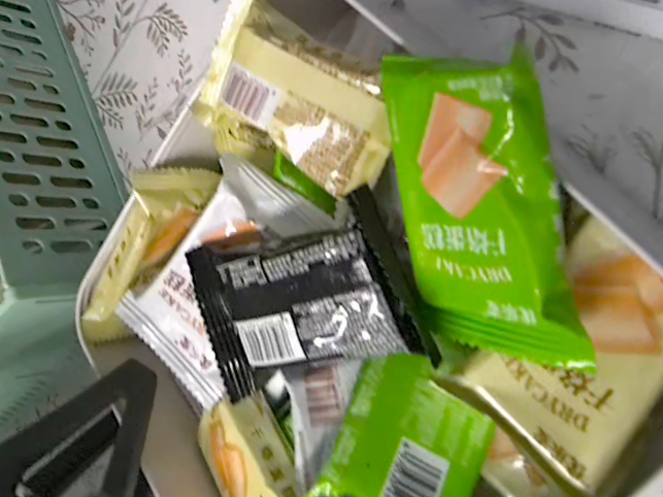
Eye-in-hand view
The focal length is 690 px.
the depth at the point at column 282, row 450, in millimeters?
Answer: 248
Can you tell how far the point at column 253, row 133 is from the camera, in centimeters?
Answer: 25
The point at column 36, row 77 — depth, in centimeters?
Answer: 36
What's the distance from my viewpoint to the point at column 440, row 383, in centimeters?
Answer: 22
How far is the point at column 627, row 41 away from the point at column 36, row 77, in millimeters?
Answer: 292
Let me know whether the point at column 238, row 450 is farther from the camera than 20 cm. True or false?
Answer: True
